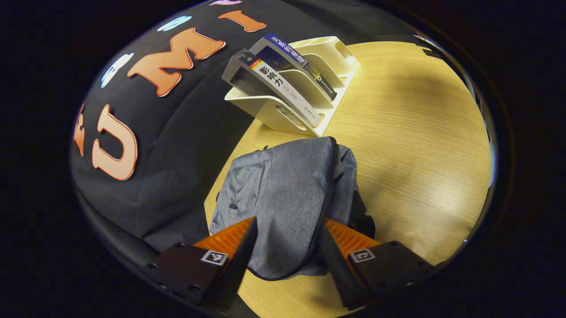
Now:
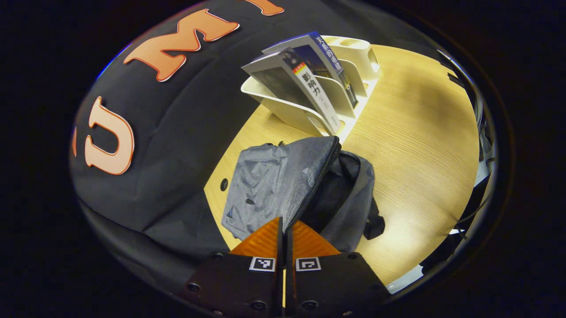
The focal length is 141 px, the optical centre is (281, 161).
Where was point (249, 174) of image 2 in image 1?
[235, 180]
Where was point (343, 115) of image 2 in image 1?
[322, 108]
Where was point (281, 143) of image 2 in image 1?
[266, 147]
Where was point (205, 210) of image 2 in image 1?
[204, 224]
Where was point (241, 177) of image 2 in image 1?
[229, 184]
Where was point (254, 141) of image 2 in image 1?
[246, 151]
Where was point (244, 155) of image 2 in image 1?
[234, 163]
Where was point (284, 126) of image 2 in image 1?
[272, 133]
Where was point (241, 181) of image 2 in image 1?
[229, 188]
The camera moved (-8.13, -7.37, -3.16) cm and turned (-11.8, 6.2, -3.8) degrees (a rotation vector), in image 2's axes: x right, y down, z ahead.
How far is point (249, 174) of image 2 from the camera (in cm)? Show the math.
Same point in image 1: (235, 180)
Lens distortion: small
With the camera's turn undone = (235, 180) rotated by (11.8, -6.2, 3.8) degrees = (217, 147)
Shift in x = 217 - 249 = -32 px
Pixels from centre = 217 - 281 = -64 px
Depth = (focal length * move right - pixels from centre * move ahead) / shift = (141 * (-8.13) - (-64) * (-3.16)) / (-32) = (-1146.33 - 202.24) / (-32) = -1348.57 / (-32) = 42.1 cm
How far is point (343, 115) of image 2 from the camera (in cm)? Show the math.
Same point in image 1: (322, 108)
Lens distortion: too large to triangulate
Depth by eye ~ 33.3 cm
